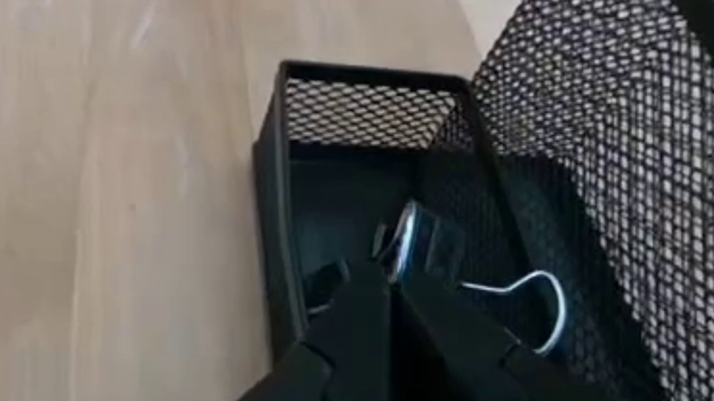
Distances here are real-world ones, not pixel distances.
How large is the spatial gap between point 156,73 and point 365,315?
13.1cm

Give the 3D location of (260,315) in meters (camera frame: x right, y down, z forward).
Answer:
(-0.024, 0.028, 0.155)

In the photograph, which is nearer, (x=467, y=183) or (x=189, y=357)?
(x=189, y=357)

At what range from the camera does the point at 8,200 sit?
0.149 meters

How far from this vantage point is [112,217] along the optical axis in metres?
0.156

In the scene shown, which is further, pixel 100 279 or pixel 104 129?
pixel 104 129

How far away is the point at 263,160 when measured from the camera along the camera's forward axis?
0.166m

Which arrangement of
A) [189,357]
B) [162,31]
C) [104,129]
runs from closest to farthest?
[189,357] → [104,129] → [162,31]

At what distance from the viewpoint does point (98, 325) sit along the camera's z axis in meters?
0.140

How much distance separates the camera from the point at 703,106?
0.112 m

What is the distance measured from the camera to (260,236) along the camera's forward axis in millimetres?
167

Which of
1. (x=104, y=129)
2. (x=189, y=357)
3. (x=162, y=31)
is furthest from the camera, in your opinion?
(x=162, y=31)

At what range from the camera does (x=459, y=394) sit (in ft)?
0.215

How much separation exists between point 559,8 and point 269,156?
0.078 m

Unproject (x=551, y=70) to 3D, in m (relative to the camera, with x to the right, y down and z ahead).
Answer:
(0.045, -0.030, 0.146)

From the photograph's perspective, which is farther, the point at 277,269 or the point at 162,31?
the point at 162,31

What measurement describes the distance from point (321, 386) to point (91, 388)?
0.089m

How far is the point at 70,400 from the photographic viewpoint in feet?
0.426

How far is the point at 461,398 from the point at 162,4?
0.179 m

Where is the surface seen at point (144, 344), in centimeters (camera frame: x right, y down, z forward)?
(-4.9, 3.3, 14.2)

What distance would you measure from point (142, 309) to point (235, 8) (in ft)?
0.377

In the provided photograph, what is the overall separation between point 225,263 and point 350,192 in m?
0.042

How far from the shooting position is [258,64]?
20.1 cm
